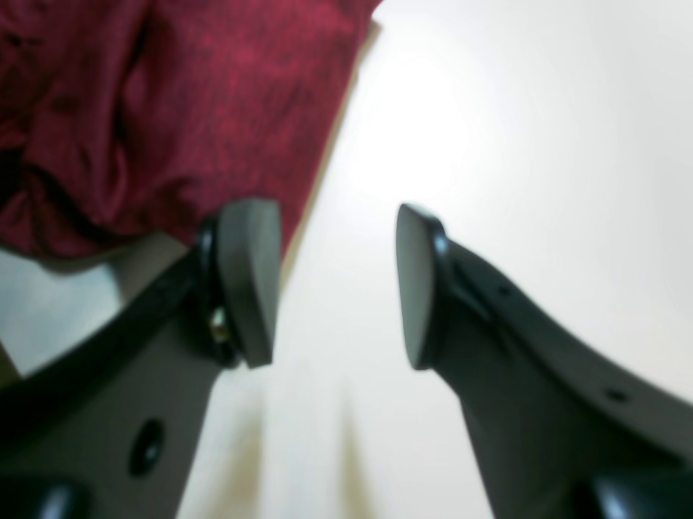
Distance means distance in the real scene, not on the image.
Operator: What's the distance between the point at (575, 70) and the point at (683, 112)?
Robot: Approx. 0.060 m
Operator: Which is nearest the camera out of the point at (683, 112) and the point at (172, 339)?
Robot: The point at (172, 339)
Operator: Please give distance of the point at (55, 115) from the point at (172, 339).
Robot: Approx. 0.178 m
